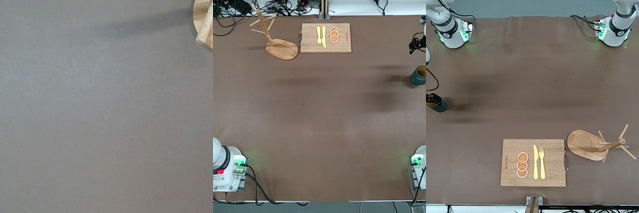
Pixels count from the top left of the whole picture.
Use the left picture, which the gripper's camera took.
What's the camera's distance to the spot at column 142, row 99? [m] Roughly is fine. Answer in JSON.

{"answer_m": 0.61}

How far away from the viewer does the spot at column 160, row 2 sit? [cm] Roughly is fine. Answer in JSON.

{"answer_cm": 59}

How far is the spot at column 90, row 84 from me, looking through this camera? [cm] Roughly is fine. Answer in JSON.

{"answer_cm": 63}

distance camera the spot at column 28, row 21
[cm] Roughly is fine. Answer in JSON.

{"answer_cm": 64}

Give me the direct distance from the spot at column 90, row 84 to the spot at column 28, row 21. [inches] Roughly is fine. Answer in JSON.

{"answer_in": 6}

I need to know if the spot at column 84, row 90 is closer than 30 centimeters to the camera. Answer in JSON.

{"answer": false}

